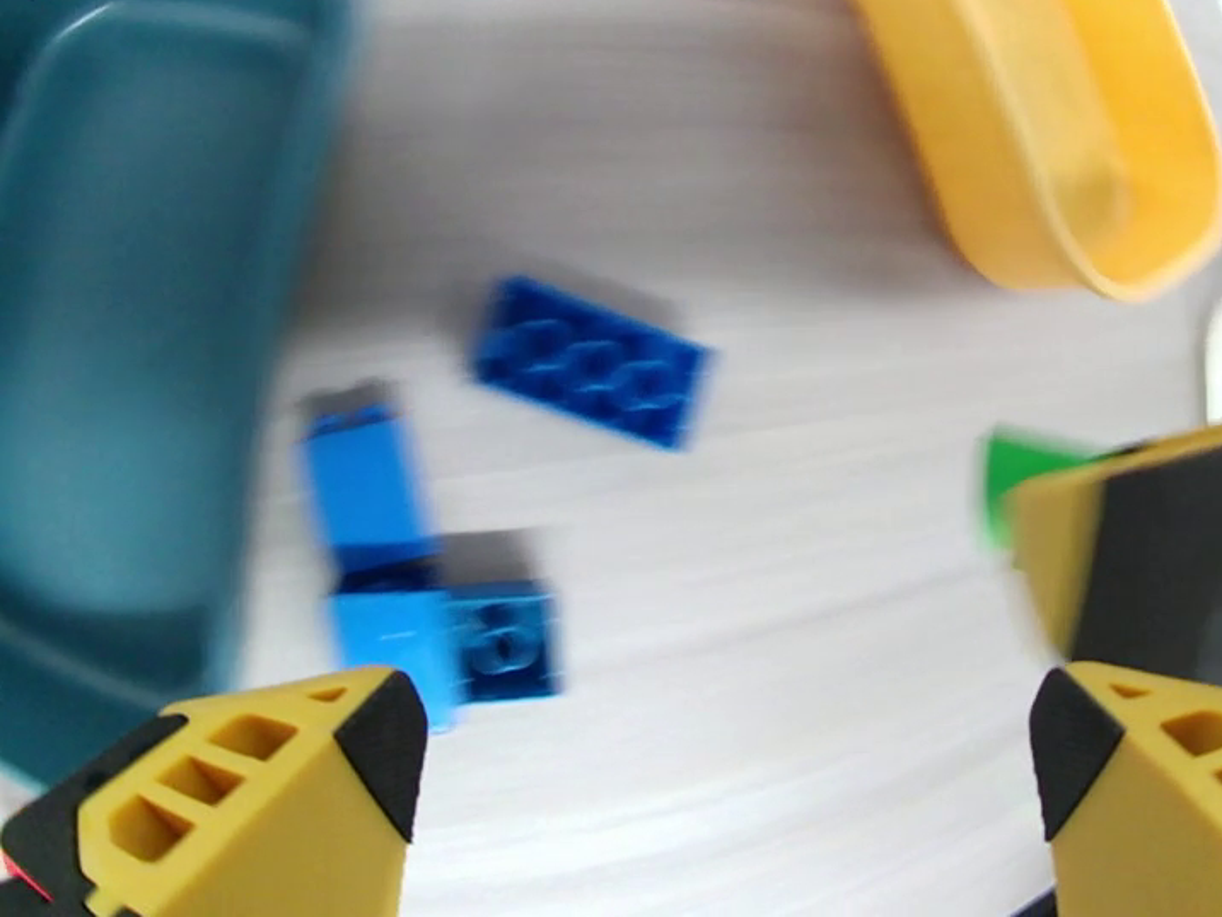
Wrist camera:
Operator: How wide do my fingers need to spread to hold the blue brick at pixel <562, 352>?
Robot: Somewhere near 3.0cm.
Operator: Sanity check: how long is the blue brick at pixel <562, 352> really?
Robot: Estimated 6.3cm.
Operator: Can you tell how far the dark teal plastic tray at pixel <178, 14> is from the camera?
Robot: I'd say 15.4cm.
